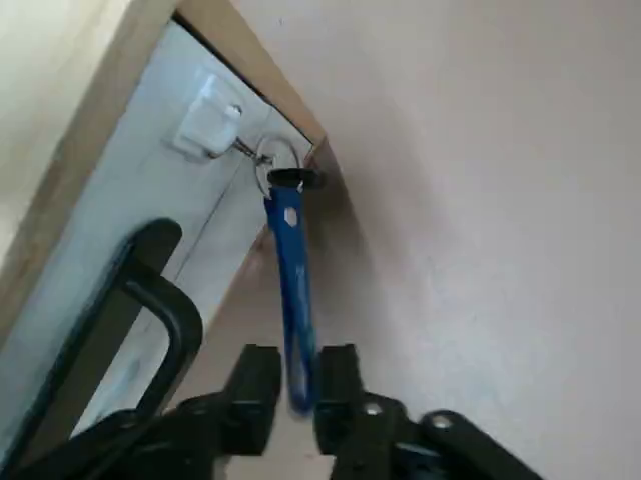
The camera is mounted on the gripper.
* **camera distance the spot at 497,34 minus the spot at 42,121 (cm):** 17.6
* **closer: the black handle near 151,301 or the spot at 28,224:** spot at 28,224
* **the white hook near 211,124 depth from viewpoint (cm):** 11.9
* **the black handle near 151,301 to the white hook near 211,124 dist (cm):** 6.1
